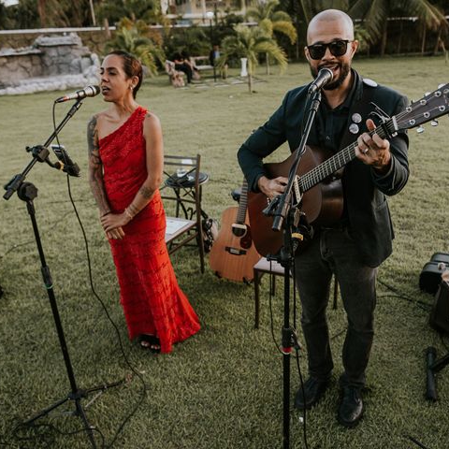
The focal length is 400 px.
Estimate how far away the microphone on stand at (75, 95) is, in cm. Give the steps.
Opposite edges: (55, 99), (100, 90)
Real size ≈ 28.3 cm
Size in pixels = √((100 − 55)² + (99 − 90)²) = 46 px
Depth = focal length × real size / size in pixels = 400 × 28.3 / 46 = 246.1 cm
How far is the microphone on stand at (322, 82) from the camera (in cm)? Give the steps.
Opposite edges: (308, 92), (331, 69)
Real size ≈ 15.0 cm
Size in pixels = √((331 − 308)² + (92 − 69)²) = 33 px
Depth = focal length × real size / size in pixels = 400 × 15.0 / 33 = 181.8 cm
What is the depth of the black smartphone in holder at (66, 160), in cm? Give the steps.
Opposite edges: (52, 144), (78, 177)
Real size ≈ 27.0 cm
Size in pixels = √((78 − 52)² + (177 − 144)²) = 42 px
Depth = focal length × real size / size in pixels = 400 × 27.0 / 42 = 257.1 cm
